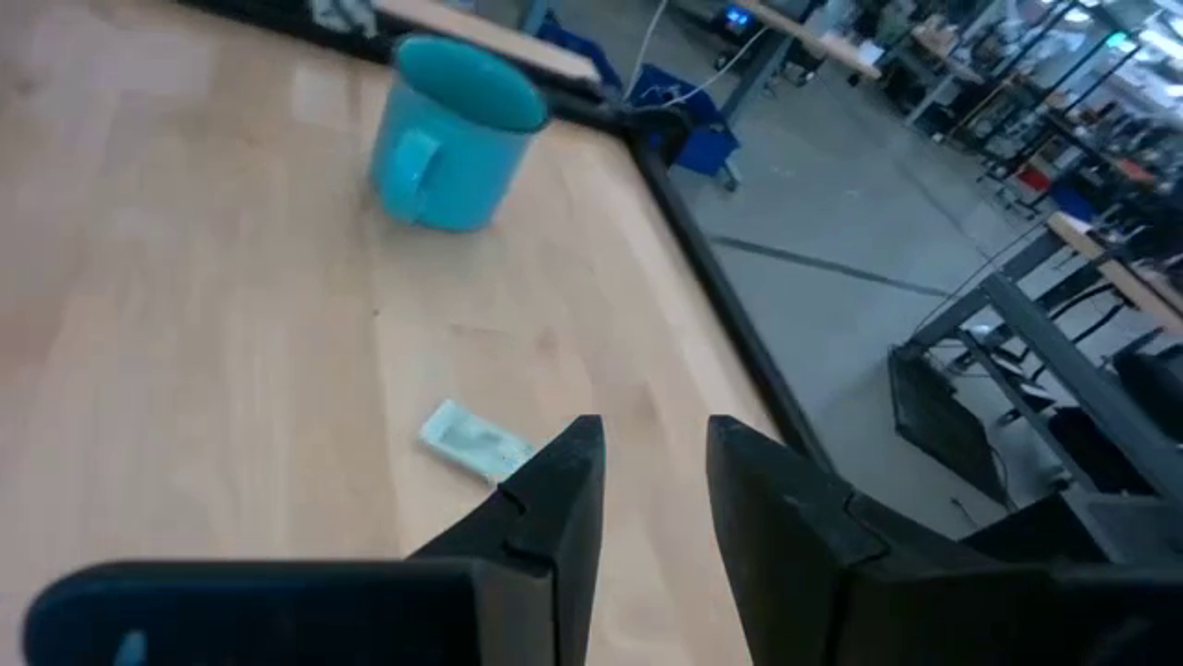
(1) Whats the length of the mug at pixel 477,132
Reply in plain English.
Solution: It measures roughly 13.4 cm.
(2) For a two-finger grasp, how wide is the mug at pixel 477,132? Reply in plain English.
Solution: I'd put it at 9.3 cm.
